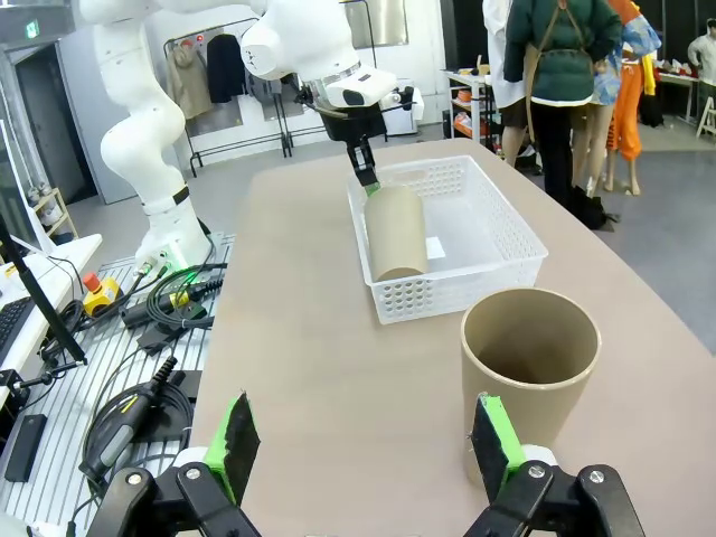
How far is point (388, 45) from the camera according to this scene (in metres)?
3.46

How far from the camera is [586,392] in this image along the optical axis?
1.178 ft

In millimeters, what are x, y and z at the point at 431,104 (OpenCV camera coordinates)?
(723, -1870, 3892)

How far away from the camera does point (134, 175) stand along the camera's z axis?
714 millimetres

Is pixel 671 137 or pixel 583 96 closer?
pixel 583 96

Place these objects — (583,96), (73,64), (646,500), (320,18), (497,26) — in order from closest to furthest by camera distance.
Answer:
(646,500) → (320,18) → (583,96) → (497,26) → (73,64)

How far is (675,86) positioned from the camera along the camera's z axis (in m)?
3.68

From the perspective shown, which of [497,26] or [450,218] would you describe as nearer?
[450,218]

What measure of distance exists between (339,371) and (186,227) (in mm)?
612

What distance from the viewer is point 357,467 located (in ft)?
1.11

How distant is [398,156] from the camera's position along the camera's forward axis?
959 millimetres

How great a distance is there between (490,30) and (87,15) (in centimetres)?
195.4

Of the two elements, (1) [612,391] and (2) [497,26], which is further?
(2) [497,26]

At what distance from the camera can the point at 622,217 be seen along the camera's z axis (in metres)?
2.20

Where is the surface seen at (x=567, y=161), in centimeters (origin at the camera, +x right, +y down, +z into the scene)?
(105.1, -63.1, 182.8)

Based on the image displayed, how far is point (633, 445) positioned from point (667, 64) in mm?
5417

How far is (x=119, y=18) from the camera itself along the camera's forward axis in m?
0.54

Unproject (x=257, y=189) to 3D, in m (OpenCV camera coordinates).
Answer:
(-0.238, -0.221, 0.901)

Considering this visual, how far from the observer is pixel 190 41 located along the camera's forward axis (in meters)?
3.06

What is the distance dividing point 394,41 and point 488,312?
3.98 metres

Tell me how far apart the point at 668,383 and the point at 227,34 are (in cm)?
397.1

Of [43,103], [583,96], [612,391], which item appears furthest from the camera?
[43,103]

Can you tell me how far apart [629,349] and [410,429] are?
0.27m
